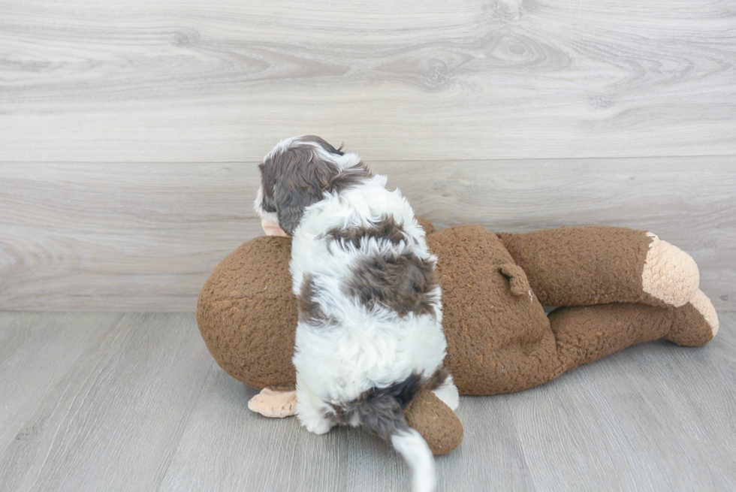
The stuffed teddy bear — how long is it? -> around 56.0 centimetres
